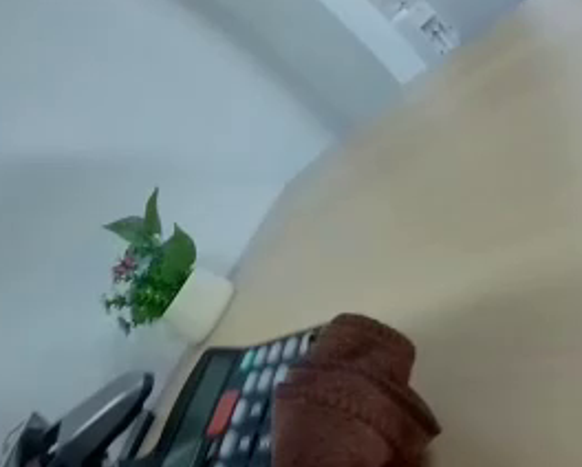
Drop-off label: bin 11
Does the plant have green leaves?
Yes, it does.
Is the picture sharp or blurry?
The picture is somewhat blurry and soft, especially across the table surface.
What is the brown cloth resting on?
The brown cloth is resting partly on a calculator with a dark body.
Measure the spot at pixel (x=139, y=419) to the cloth @ (x=331, y=424), straight line.
roughly 503 mm
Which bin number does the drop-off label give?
Bin 11
